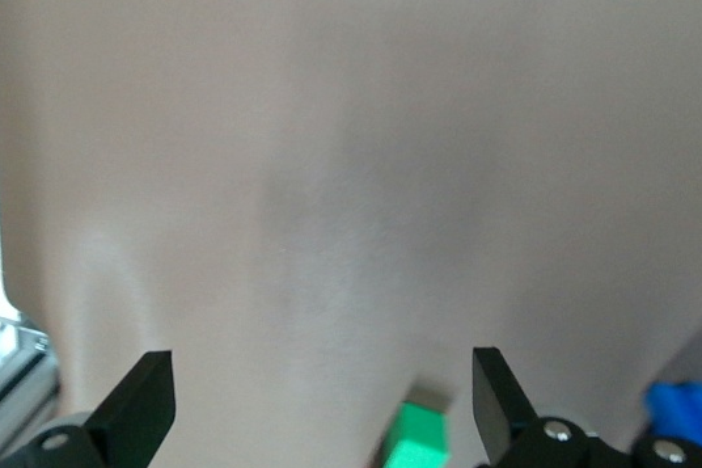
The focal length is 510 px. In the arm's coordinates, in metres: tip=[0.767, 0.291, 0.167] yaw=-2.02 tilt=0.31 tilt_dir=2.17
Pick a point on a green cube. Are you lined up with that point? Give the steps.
Green cube: at (418, 446)
Going straight down, the gripper lands at: (379, 167)
Offset right in the picture ~ 0.034 m
Offset up in the picture ~ -0.202 m
Picture right, in the arm's axes = (cos(yaw), sin(yaw)) = (cos(-2.02), sin(-2.02)) = (-0.434, -0.901)
Picture up, in the arm's axes = (-sin(yaw), cos(yaw)) = (0.901, -0.434)
Move = offset right * picture right + offset up * picture up = 0.034 * (-0.434, -0.901) + (-0.202) * (0.901, -0.434) = (-0.197, 0.057) m
New position = tip + move = (0.767, 0.291) + (-0.197, 0.057) = (0.570, 0.348) m
Distance to move = sqrt((-0.197)**2 + 0.057**2) = 0.205 m
Lined up (within 0.02 m)? 0.205 >= 0.02, so no
